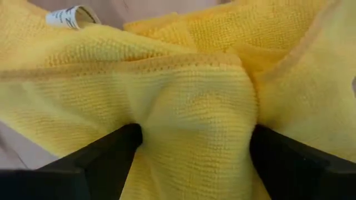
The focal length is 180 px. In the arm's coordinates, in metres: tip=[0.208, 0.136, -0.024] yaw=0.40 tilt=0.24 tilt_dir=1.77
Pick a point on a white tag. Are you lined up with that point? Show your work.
White tag: at (71, 15)
Spot straight below the gripper: (195, 131)
Gap right in the image ≈ -0.063 m
Gap up in the image ≈ 0.061 m
Image right, in the arm's axes = (cos(yaw), sin(yaw)) = (cos(0.40), sin(0.40)) = (0.921, 0.389)
Image up, in the arm's axes = (-sin(yaw), cos(yaw)) = (-0.389, 0.921)
Move = gap right × image right + gap up × image up = -0.063 × (0.921, 0.389) + 0.061 × (-0.389, 0.921) = (-0.082, 0.032) m
Target = tip + move = (0.208, 0.136) + (-0.082, 0.032) = (0.126, 0.168) m
Distance to move = √((-0.082)² + 0.032²) = 0.088 m
Lined up (within 0.02 m)? 0.088 ≥ 0.02, so no
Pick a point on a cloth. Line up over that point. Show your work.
Cloth: at (194, 128)
Spot straight below the gripper: (195, 131)
Gap right in the image ≈ -0.004 m
Gap up in the image ≈ 0.009 m
Image right, in the arm's axes = (cos(yaw), sin(yaw)) = (cos(0.40), sin(0.40)) = (0.921, 0.389)
Image up, in the arm's axes = (-sin(yaw), cos(yaw)) = (-0.389, 0.921)
Move = gap right × image right + gap up × image up = -0.004 × (0.921, 0.389) + 0.009 × (-0.389, 0.921) = (-0.007, 0.007) m
Target = tip + move = (0.208, 0.136) + (-0.007, 0.007) = (0.201, 0.143) m
Distance to move = √((-0.007)² + 0.007²) = 0.010 m
Lined up before the move (within 0.02 m)? 0.010 < 0.02, so yes
